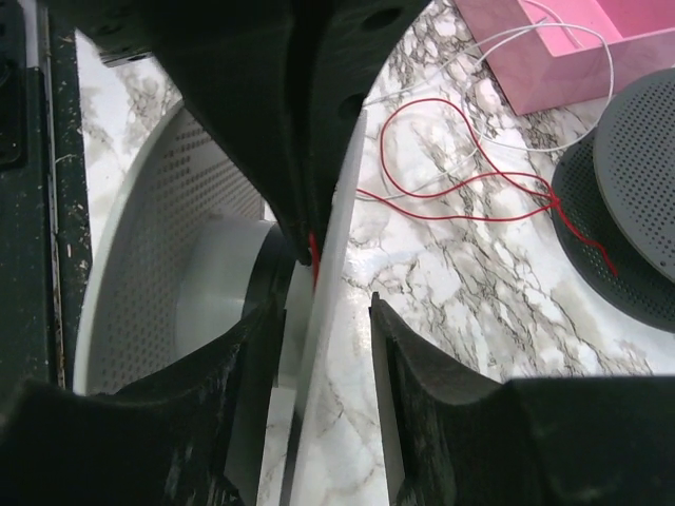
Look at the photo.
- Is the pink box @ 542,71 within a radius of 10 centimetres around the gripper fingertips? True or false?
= false
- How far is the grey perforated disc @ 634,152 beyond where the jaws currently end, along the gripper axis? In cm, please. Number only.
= 16.0
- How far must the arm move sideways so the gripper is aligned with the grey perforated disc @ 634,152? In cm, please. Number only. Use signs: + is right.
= 21.5
